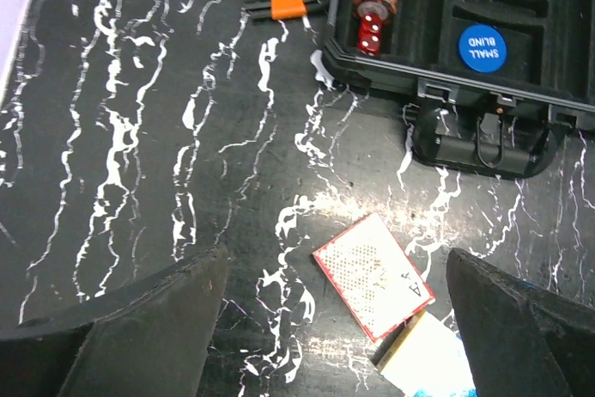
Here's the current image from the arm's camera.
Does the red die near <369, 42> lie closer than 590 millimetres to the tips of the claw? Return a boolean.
true
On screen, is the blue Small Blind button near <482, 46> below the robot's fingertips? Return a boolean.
false
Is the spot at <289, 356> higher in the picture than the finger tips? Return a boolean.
false
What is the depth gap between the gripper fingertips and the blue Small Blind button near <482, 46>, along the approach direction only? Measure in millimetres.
267 millimetres
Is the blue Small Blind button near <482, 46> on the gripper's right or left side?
right
